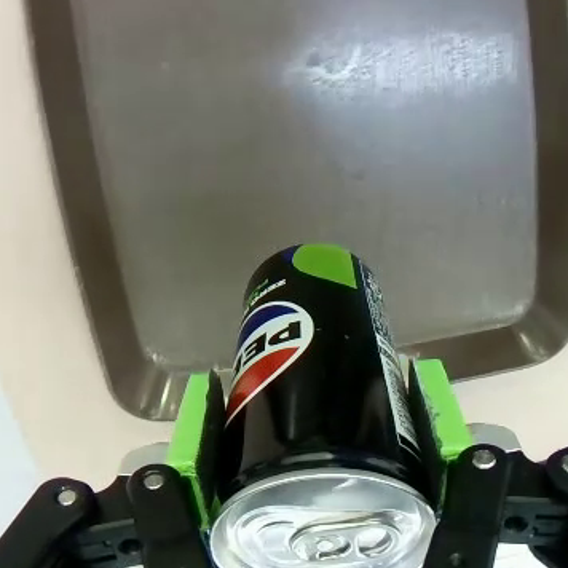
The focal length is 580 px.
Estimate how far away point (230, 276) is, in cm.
33.5
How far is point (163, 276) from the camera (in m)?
0.335
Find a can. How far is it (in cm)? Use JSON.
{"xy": [319, 479], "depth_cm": 10.7}
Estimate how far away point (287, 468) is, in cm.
10.9
